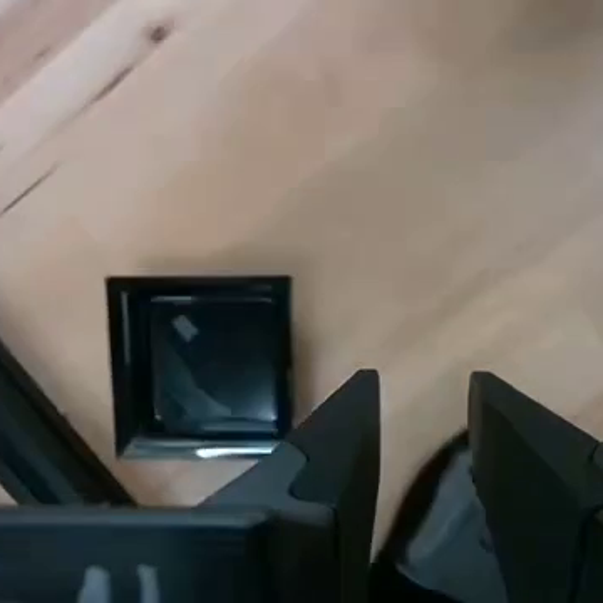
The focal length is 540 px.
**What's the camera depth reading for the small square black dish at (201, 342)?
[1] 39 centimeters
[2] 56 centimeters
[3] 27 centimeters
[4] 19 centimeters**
4

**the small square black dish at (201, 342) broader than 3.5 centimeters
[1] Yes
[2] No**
1

